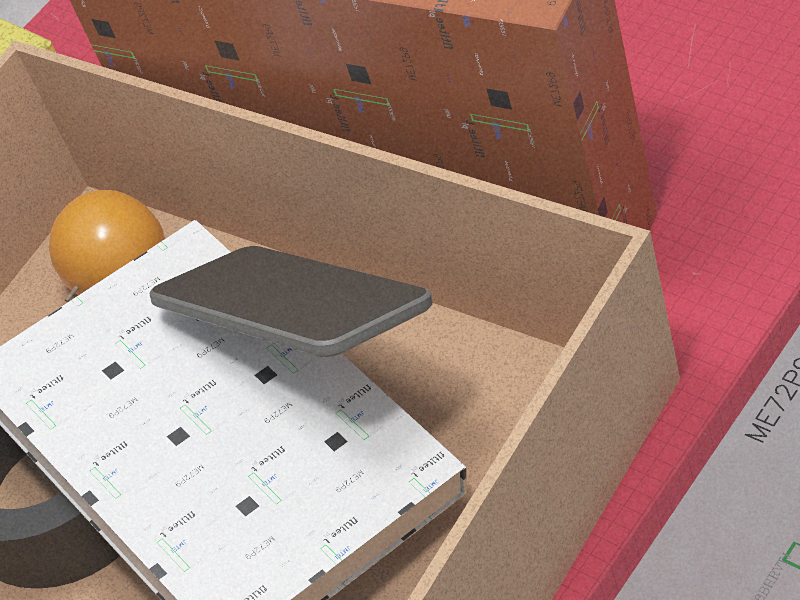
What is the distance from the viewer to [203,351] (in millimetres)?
1017

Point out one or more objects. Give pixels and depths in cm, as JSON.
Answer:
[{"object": "phone", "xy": [292, 300], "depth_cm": 96.6}]

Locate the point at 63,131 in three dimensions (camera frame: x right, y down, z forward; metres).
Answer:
(-0.196, -0.098, 1.163)

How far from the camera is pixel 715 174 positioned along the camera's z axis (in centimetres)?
110.1

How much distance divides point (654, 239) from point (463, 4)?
0.213 m

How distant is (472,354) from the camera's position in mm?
1059

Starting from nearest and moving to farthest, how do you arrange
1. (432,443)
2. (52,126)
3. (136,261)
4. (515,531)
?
(515,531) → (432,443) → (136,261) → (52,126)

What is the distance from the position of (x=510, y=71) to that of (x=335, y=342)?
0.513ft

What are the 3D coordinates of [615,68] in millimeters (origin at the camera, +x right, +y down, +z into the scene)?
(107, -115, 988)

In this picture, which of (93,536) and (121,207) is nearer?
(93,536)

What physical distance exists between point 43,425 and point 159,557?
0.331 ft

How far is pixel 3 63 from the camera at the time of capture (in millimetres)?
1110

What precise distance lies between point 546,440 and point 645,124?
0.975ft

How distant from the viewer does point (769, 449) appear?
6.132 ft

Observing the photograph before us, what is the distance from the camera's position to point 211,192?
1124mm

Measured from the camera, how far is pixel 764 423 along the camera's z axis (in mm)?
1888

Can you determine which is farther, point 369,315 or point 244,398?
point 244,398

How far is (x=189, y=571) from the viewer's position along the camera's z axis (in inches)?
36.83
